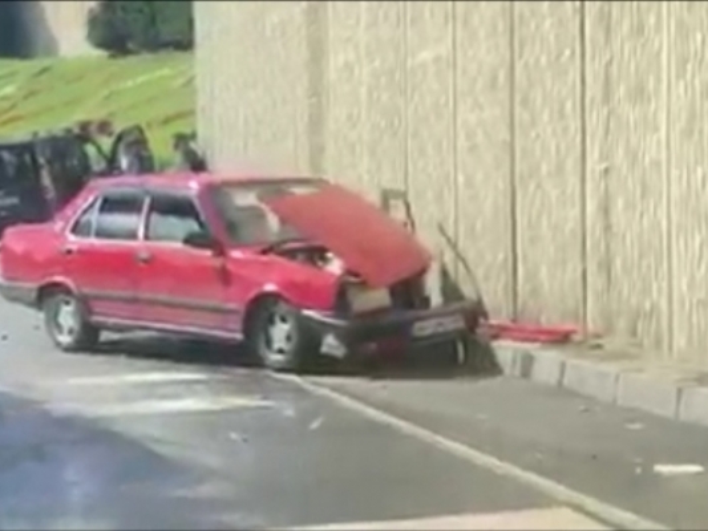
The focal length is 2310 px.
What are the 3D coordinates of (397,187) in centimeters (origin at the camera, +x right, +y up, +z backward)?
(37, 66, -1950)

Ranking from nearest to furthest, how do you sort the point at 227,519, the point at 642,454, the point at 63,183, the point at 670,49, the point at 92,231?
the point at 227,519 < the point at 642,454 < the point at 670,49 < the point at 92,231 < the point at 63,183

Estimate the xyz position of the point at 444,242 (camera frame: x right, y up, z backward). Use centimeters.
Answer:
(72, 18, -1837)

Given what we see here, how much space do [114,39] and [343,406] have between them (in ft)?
44.5

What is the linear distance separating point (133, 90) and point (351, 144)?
326 centimetres

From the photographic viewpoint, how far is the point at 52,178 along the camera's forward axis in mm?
21371

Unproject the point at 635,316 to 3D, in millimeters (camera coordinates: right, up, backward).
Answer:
(1886, -342, -15491)

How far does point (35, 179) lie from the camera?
71.1 feet

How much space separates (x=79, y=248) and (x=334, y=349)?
2621 mm

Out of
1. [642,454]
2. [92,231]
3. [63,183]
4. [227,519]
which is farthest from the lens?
[63,183]

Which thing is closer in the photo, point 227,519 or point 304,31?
point 227,519

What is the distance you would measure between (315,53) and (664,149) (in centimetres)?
762

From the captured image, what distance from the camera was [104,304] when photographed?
687 inches

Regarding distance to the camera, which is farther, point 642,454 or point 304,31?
point 304,31

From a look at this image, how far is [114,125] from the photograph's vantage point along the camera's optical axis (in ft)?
72.1

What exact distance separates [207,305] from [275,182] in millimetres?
1255

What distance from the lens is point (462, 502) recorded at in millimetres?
10543

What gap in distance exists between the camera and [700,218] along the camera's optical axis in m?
14.6

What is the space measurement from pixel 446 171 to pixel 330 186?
119cm

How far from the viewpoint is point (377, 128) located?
2008 cm

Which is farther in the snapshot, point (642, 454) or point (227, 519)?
point (642, 454)

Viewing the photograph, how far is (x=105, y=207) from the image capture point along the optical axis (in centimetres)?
1764

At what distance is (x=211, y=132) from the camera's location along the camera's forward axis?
81.3ft
